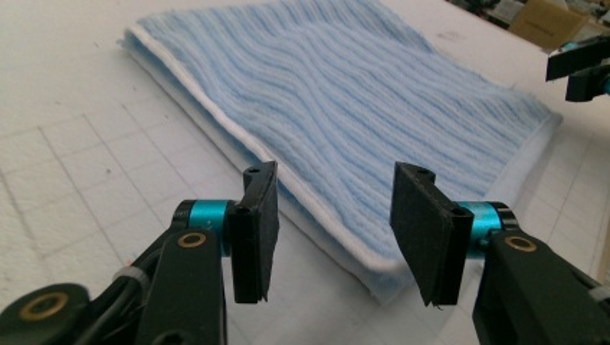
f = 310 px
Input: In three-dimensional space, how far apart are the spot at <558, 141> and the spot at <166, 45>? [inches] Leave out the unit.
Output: 13.0
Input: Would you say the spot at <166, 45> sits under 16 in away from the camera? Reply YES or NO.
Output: YES
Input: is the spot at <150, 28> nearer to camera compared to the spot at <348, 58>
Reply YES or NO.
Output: YES
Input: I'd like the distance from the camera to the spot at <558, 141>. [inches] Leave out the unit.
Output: 10.7
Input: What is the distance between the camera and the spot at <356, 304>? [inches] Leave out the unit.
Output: 4.9
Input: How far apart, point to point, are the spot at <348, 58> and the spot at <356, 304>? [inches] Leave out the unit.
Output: 8.9
